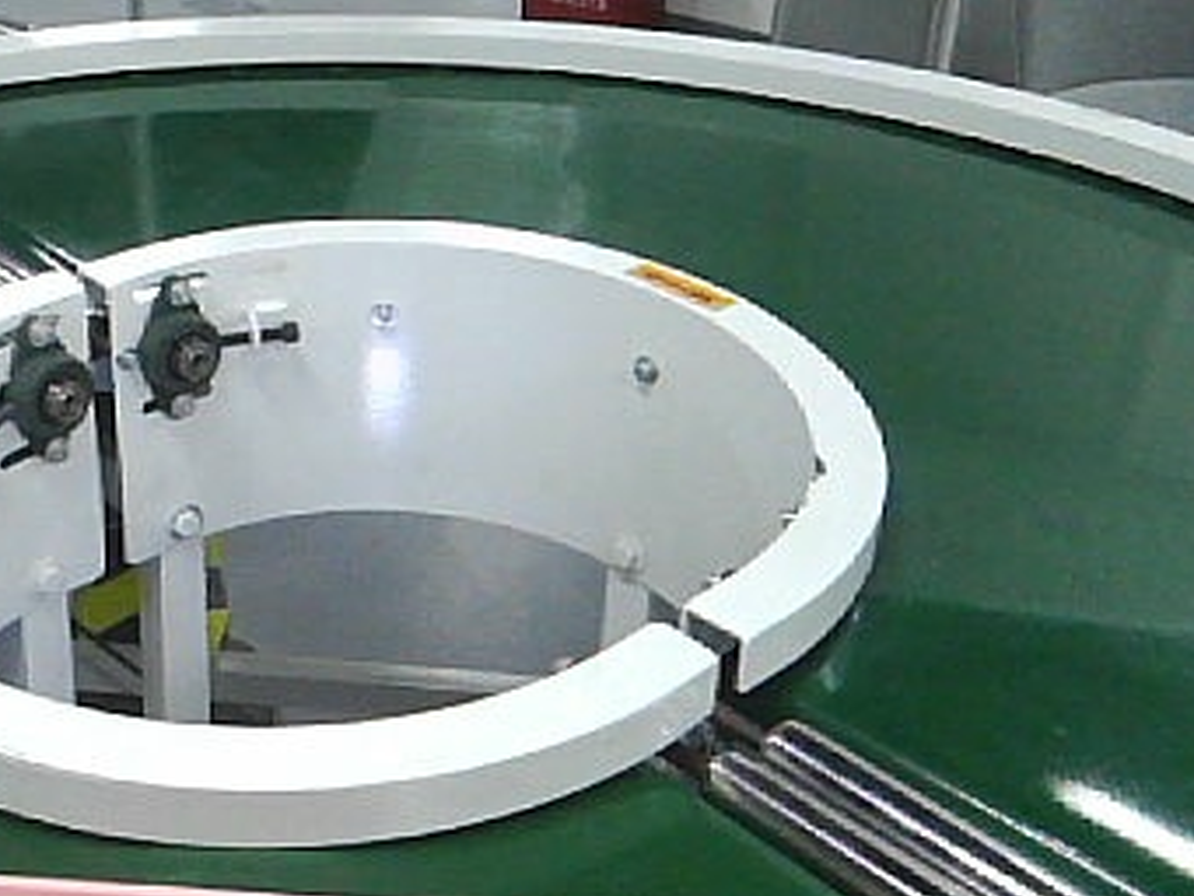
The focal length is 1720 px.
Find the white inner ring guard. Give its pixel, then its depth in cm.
(656, 425), 119.1 cm
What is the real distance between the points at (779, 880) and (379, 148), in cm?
89.2
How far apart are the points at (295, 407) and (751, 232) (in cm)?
37.5
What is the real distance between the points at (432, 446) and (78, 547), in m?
0.277
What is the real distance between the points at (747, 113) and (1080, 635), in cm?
84.5
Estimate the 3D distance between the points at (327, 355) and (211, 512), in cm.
14.7
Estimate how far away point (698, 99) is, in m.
1.651
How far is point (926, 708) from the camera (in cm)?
83.7
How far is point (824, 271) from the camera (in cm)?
128.8
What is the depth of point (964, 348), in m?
1.183
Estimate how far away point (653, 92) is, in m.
1.669
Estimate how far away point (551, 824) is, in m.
0.755
